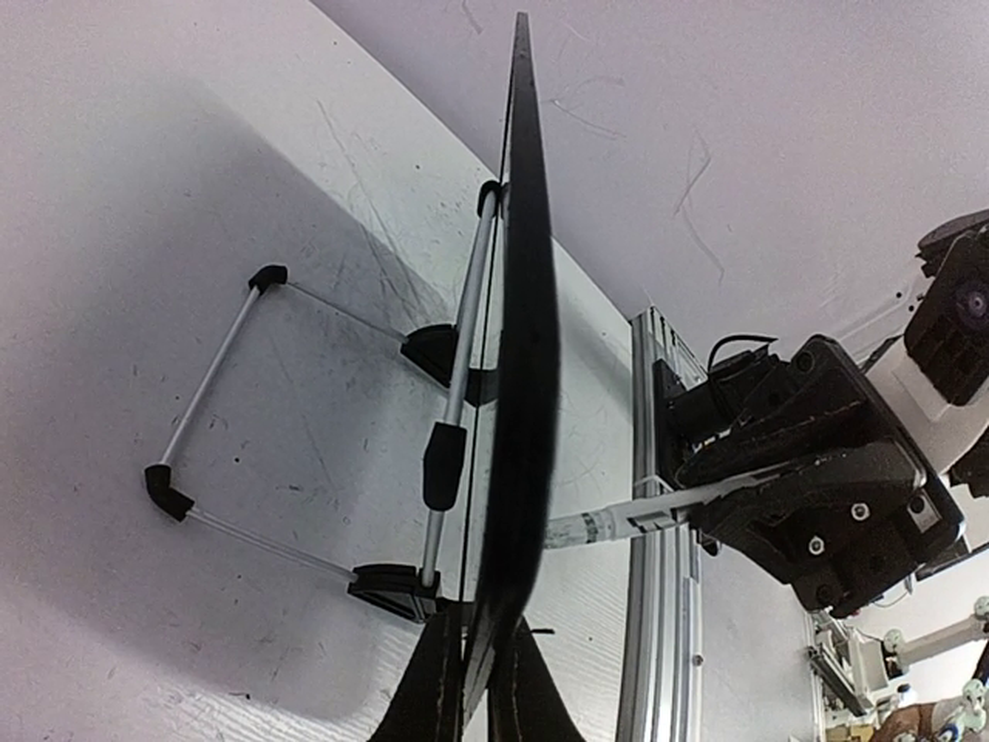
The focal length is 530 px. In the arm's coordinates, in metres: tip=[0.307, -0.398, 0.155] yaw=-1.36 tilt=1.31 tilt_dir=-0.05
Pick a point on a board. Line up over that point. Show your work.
Board: at (526, 388)
Spot straight below the gripper: (234, 673)
Gap right in the image ≈ -0.038 m (as if seen from straight overhead; perspective puts the point's pixel right of the landing spot)
Gap up in the image ≈ 0.011 m
Image right, in the arm's axes = (cos(yaw), sin(yaw)) = (cos(-1.36), sin(-1.36)) = (0.209, -0.978)
Image up, in the arm's axes = (-sin(yaw), cos(yaw)) = (0.978, 0.209)
Move = gap right × image right + gap up × image up = -0.038 × (0.209, -0.978) + 0.011 × (0.978, 0.209) = (0.003, 0.039) m
Goal = tip + move = (0.307, -0.398) + (0.003, 0.039) = (0.310, -0.359) m
Distance to move = √(0.003² + 0.039²) = 0.039 m
Already lined up (within 0.02 m)? 0.039 ≥ 0.02, so no
